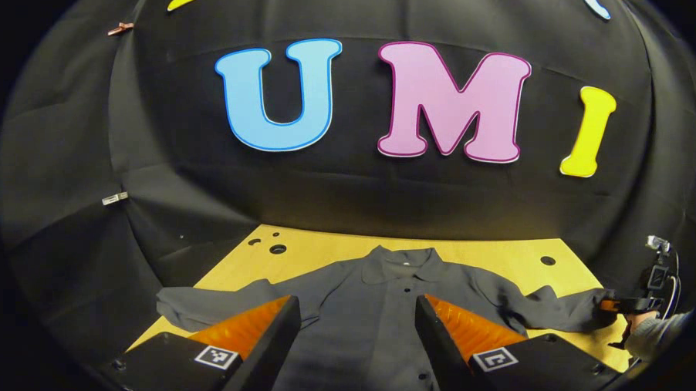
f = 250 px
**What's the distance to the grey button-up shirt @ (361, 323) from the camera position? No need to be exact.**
~46 centimeters

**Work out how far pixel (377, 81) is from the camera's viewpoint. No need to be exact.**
~50 centimeters

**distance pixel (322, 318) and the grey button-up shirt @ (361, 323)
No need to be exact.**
~9 centimeters

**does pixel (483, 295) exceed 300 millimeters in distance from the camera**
yes

